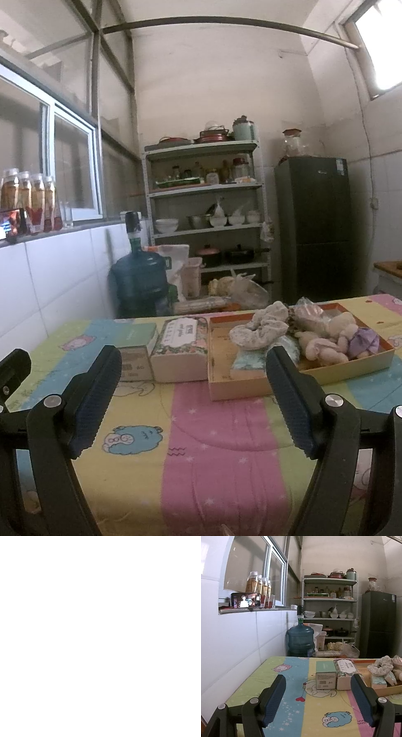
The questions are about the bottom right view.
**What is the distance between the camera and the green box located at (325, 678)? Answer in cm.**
35

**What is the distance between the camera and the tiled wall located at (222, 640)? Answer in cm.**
33

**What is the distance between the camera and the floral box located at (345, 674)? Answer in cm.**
34

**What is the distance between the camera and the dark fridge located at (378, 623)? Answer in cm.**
178

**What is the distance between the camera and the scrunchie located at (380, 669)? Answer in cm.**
34

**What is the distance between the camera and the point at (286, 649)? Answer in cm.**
117

